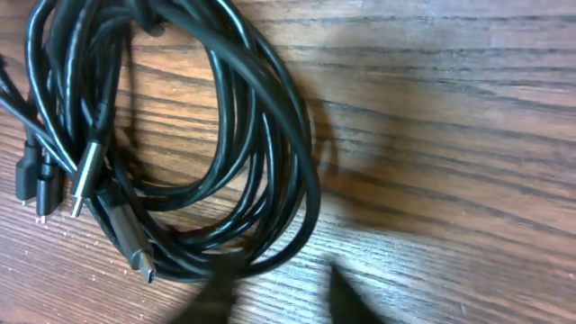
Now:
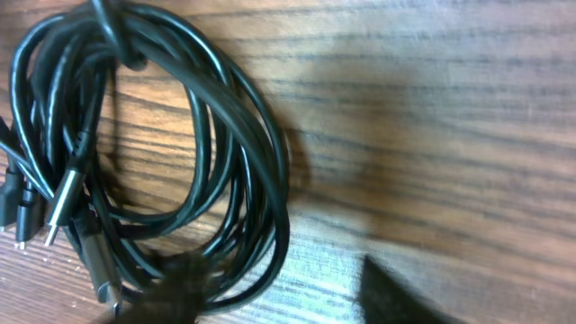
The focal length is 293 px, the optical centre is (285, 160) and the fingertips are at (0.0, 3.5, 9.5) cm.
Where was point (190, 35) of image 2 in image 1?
out of view
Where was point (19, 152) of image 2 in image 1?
[38, 124]
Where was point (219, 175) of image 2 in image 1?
[238, 147]
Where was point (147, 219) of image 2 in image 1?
[167, 191]
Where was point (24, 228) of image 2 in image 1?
[44, 202]
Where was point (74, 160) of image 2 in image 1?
[94, 132]
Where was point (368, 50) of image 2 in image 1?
[400, 10]
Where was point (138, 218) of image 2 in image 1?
[158, 191]
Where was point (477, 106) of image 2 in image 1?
[521, 70]
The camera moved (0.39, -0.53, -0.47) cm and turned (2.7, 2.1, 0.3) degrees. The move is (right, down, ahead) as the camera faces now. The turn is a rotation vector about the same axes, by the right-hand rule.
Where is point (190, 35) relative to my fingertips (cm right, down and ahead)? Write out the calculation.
Match in image 1: out of view, so can't triangulate
Estimated depth: about 10.1 cm
Right of the camera = (x - centre x) * depth / focal length = (190 - 285) * 10.1 / 293 = -3.3 cm
Down from the camera = (y - centre y) * depth / focal length = (35 - 160) * 10.1 / 293 = -4.3 cm
Offset = (right, down, depth) - fingertips = (-3.3, -4.3, 10.1) - (0.0, 3.5, 9.5) = (-3.3, -7.8, 0.6) cm
Is that point where the fingertips would close? no
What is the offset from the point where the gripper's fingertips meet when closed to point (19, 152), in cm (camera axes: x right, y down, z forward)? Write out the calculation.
Match in image 1: (38, 124)
Lens distortion: small
Corrected for the turn = (38, 124) rotated by (-2.7, -2.1, -0.3) degrees = (20, 138)
Shift in y = 138 - 152 = -14 px
Pixels from centre = 138 - 160 = -22 px
Depth = (focal length * move down - pixels from centre * move ahead) / shift = (293 * (-0.53) - (-22) * (-0.47)) / (-14) = (-155.29 - 10.34) / (-14) = -165.63 / (-14) = 11.8 cm
Right of the camera: about -10.9 cm
Down from the camera: about -0.3 cm
Offset = (right, down, depth) - fingertips = (-10.9, -0.3, 11.8) - (0.0, 3.5, 9.5) = (-10.9, -3.8, 2.3) cm
Is that point where the fingertips would close? no
